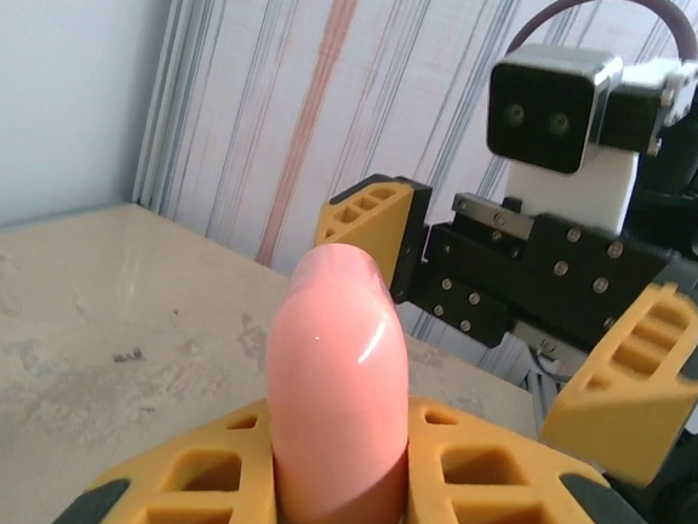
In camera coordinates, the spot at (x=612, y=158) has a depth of 18.2 centimeters.
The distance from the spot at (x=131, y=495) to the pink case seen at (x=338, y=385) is 2.9 centimeters.
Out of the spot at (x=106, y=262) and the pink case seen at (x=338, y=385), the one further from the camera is the spot at (x=106, y=262).
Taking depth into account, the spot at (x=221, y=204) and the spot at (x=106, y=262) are 27.0 centimeters apart.
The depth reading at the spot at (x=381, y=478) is 6.7 centimeters.
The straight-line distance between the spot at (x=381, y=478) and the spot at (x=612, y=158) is 16.6 centimeters.
